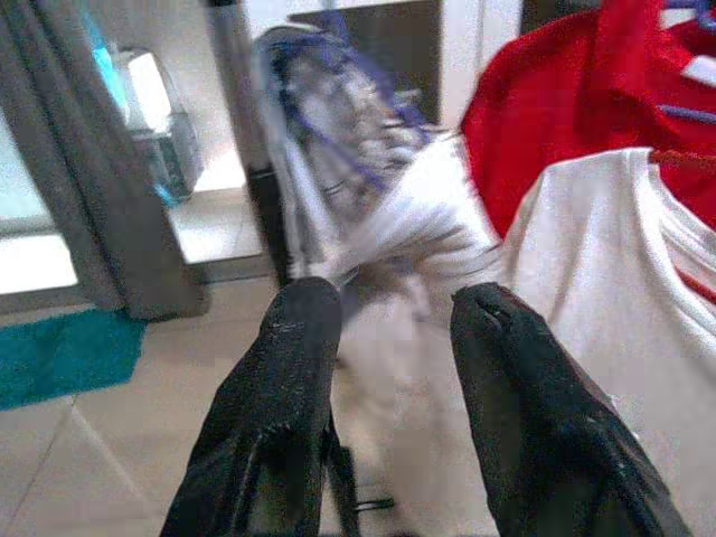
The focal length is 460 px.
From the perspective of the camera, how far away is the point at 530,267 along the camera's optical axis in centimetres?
38.1

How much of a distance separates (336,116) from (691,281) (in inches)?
11.52

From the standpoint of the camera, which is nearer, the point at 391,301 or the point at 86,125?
the point at 391,301

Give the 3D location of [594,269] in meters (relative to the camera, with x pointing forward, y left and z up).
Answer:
(0.351, -0.178, -0.001)

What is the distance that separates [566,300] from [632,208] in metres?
0.088

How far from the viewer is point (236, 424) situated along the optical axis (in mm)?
62

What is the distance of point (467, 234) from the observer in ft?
0.916

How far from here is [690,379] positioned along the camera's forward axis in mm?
321

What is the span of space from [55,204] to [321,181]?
35.45 inches

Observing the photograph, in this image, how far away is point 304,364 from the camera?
0.069 m

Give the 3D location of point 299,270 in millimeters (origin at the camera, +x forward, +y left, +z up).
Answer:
(419, 59, -2)

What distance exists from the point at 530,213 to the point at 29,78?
0.985 metres

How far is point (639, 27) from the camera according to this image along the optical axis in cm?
35.6

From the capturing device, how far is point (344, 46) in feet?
1.174

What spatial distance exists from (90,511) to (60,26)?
937 mm

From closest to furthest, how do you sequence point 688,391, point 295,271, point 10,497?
1. point 688,391
2. point 295,271
3. point 10,497

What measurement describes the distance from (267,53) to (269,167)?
0.330 feet

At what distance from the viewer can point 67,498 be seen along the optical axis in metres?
0.917

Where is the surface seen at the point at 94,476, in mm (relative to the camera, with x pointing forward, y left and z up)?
(953, 569, -441)

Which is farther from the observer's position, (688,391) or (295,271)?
(295,271)

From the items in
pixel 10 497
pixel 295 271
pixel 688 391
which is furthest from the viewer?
pixel 10 497

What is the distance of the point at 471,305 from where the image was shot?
8.8 centimetres
